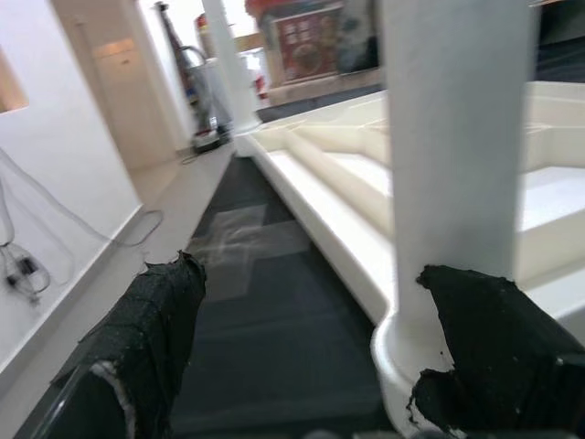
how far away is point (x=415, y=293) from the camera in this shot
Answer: Approximately 10.8 centimetres.
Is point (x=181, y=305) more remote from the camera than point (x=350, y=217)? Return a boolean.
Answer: False
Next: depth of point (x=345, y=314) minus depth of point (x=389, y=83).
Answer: Approximately 11.9 centimetres.
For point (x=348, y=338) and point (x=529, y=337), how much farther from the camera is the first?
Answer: Approximately 13.6 centimetres.
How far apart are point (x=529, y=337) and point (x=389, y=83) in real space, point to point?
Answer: Approximately 6.9 centimetres.
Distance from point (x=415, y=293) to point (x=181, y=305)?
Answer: Approximately 6.5 centimetres.
